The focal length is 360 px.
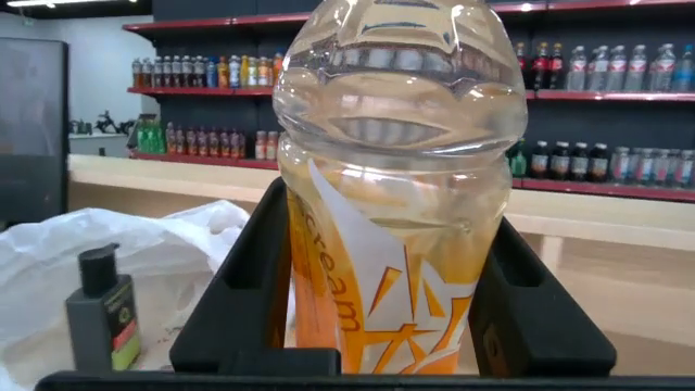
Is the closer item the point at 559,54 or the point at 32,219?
the point at 32,219

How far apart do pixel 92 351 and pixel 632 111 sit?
2128 mm

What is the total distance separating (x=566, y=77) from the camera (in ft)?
5.268

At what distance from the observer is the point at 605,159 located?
1.581 m

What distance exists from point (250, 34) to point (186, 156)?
76.1cm

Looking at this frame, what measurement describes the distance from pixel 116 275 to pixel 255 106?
190.9 cm

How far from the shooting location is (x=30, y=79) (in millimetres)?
501

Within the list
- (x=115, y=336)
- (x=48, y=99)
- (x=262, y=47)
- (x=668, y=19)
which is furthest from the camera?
(x=262, y=47)

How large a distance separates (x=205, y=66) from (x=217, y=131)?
0.354 meters

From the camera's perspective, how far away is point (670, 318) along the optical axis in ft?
1.301

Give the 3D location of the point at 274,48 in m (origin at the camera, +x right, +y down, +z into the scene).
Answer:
(-0.396, -0.805, 1.926)

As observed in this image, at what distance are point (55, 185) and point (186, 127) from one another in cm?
164.2

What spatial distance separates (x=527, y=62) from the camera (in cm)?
160.7

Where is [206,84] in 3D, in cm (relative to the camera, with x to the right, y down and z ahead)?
(-77.3, -62.3, 196.0)

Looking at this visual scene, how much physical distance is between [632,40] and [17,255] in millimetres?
2069

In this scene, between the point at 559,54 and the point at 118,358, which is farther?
the point at 559,54

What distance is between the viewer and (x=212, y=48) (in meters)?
2.010

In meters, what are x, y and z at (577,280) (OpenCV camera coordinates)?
(0.262, 0.095, 0.409)

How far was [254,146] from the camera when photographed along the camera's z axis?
2.156 m

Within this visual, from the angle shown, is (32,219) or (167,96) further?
(167,96)

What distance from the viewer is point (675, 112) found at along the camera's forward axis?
161.9 cm

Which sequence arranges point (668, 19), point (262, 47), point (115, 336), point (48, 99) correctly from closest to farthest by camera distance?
point (115, 336) < point (48, 99) < point (668, 19) < point (262, 47)

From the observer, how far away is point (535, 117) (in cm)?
177.9
